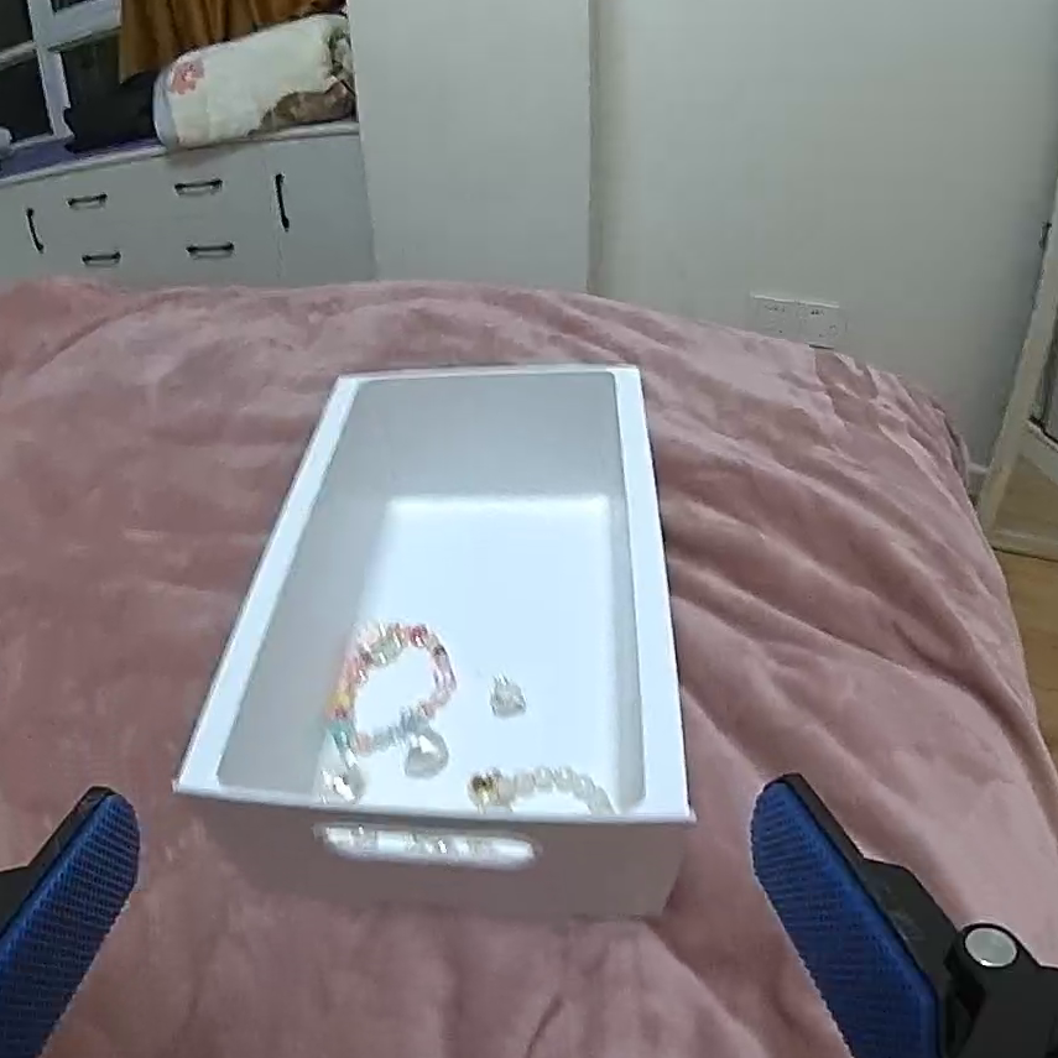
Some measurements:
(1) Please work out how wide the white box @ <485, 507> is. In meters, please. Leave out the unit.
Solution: 0.18
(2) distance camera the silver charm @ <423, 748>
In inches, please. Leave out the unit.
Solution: 15
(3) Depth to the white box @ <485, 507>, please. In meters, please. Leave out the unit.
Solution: 0.51
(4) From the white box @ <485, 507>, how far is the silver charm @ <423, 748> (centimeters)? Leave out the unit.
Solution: 19
